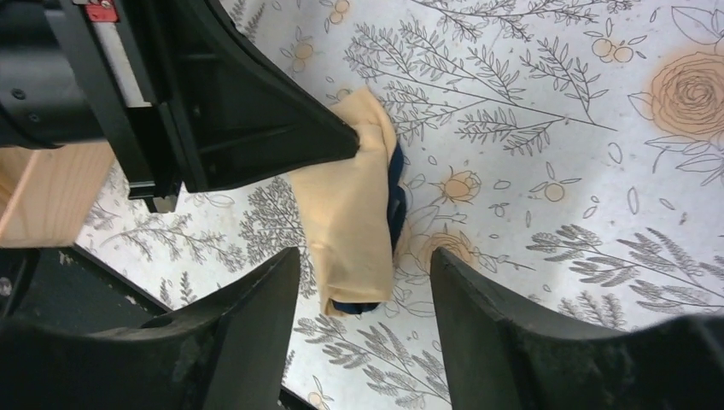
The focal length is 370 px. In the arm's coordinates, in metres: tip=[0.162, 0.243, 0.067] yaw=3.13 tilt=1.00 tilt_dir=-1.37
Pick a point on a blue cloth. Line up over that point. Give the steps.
Blue cloth: at (398, 201)
Spot straight below the gripper: (386, 252)
Error right in the picture ≈ 0.001 m
Error up in the picture ≈ 0.028 m
Picture right, in the arm's axes = (cos(yaw), sin(yaw)) = (cos(3.13), sin(3.13)) = (-1.000, 0.012)
Picture up, in the arm's axes = (-sin(yaw), cos(yaw)) = (-0.012, -1.000)
Move = error right × picture right + error up × picture up = 0.001 × (-1.000, 0.012) + 0.028 × (-0.012, -1.000) = (-0.001, -0.028) m
Goal = tip + move = (0.162, 0.243) + (-0.001, -0.028) = (0.161, 0.215) m
Length of the move = √((-0.001)² + (-0.028)²) = 0.028 m
Lined up already (within 0.02 m)? 0.028 ≥ 0.02, so no
